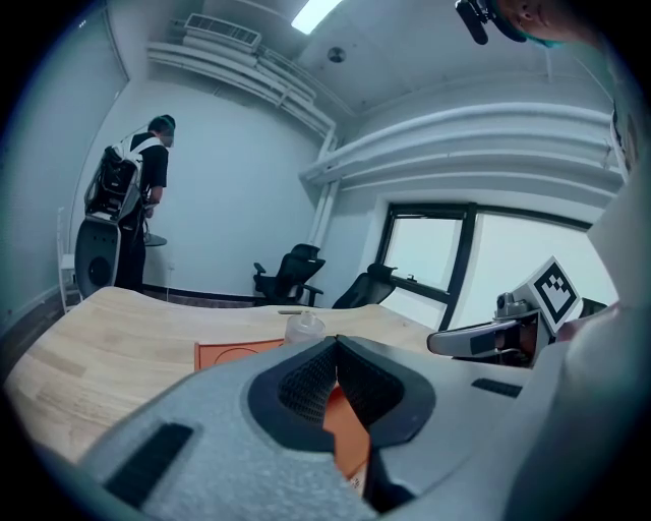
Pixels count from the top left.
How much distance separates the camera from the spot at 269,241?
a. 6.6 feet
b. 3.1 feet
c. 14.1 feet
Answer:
a
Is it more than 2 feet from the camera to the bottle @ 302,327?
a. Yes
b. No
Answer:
b
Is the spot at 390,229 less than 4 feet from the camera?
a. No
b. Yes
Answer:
a
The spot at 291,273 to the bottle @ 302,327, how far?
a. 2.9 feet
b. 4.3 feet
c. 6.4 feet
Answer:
b
